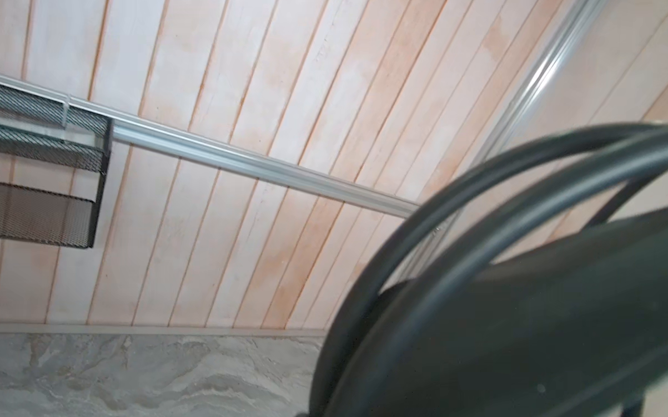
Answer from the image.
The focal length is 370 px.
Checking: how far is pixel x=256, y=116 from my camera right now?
Maybe 644mm.
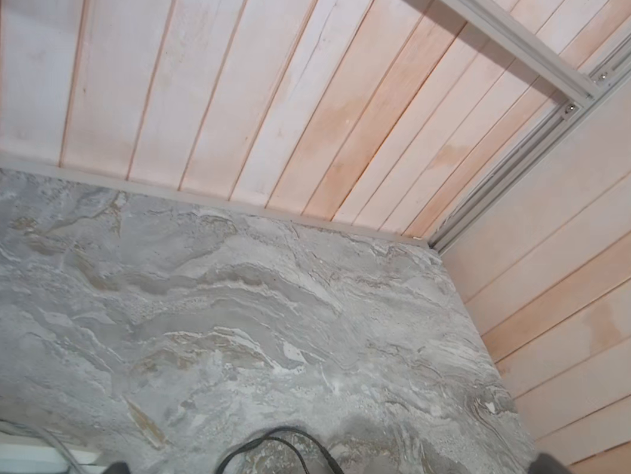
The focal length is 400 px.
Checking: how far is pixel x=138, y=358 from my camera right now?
Maybe 406mm.
